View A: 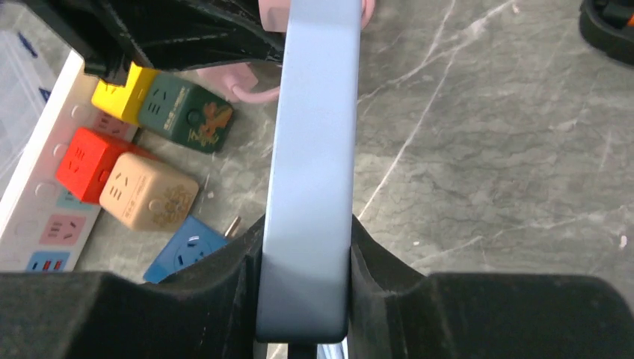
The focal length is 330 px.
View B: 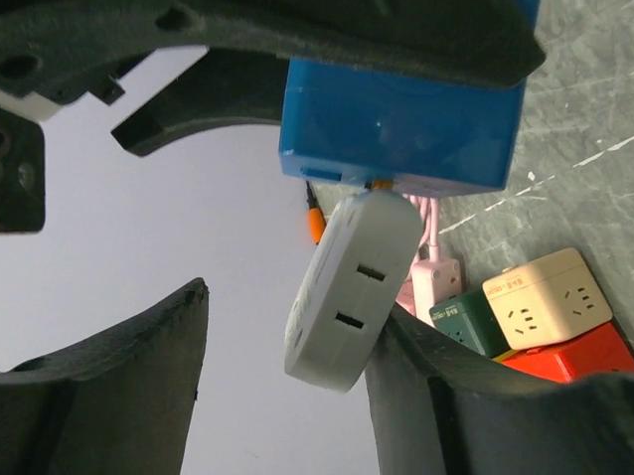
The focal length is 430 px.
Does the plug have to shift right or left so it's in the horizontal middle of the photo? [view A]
Right.
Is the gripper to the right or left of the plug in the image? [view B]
Left.
